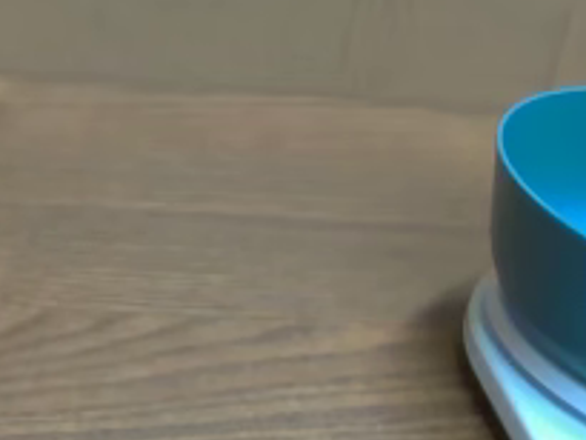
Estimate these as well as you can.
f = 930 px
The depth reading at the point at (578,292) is 32.0cm.
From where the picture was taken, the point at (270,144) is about 56.7cm away.
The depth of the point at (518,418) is 35.6cm.
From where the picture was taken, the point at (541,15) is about 64.2cm away.
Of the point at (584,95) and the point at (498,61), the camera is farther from the point at (498,61).
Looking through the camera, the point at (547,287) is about 33.2cm away.
